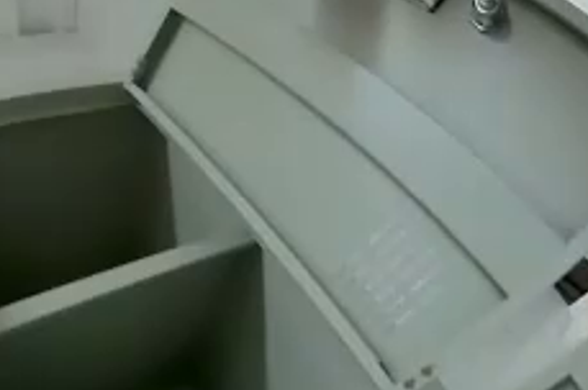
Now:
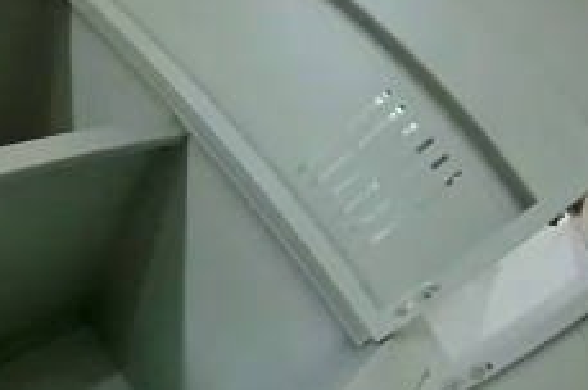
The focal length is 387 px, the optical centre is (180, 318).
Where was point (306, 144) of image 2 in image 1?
[339, 256]
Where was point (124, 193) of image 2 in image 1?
[215, 287]
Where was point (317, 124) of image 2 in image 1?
[345, 241]
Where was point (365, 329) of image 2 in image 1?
out of view
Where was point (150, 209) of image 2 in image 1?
[237, 294]
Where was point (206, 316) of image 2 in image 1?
[284, 380]
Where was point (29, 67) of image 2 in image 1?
[137, 180]
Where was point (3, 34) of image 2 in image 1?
[116, 159]
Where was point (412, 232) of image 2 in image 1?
[419, 321]
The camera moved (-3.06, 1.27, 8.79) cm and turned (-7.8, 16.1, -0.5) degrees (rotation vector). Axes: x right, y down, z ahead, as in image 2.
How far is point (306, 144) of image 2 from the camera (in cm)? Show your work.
Same point in image 1: (339, 256)
Lens distortion: too large to triangulate
Estimated depth: about 19.8 cm
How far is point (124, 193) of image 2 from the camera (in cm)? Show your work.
Same point in image 1: (215, 287)
Lens distortion: small
With the camera's turn undone = (215, 287) rotated by (7.8, -16.1, 0.5) degrees = (105, 232)
Parallax in y = 232 - 193 = 39 px
Pixels from centre = 232 - 318 = -86 px
Depth = (focal length * move down - pixels from centre * move ahead) / parallax = (387 * 1.27 - (-86) * 8.79) / 39 = (491.49 - (-755.94)) / 39 = 1247.43 / 39 = 32.0 cm
